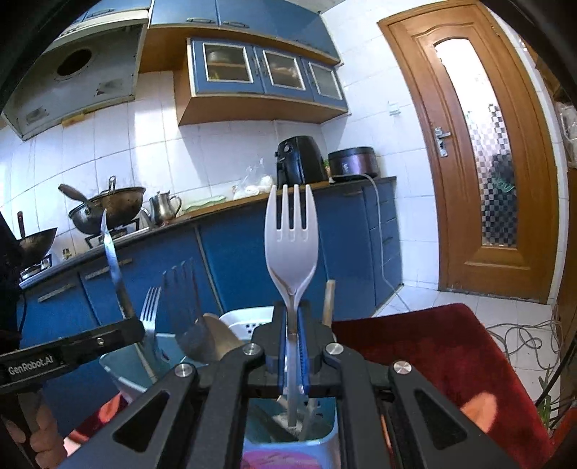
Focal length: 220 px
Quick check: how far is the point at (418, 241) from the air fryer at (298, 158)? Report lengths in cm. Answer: 94.5 centimetres
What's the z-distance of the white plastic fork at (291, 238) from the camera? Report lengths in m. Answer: 0.126 metres
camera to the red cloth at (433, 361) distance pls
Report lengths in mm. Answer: 211 millimetres
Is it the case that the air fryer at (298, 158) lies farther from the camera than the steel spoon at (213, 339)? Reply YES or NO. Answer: YES
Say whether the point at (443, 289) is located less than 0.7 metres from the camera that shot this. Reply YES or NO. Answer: NO
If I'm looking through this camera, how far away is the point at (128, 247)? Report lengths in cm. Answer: 47.2 centimetres
